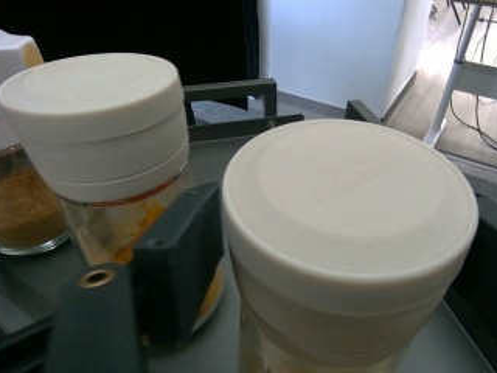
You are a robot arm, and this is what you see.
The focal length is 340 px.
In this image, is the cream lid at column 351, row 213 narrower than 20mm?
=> no
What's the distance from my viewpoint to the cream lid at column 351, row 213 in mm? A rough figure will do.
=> 66
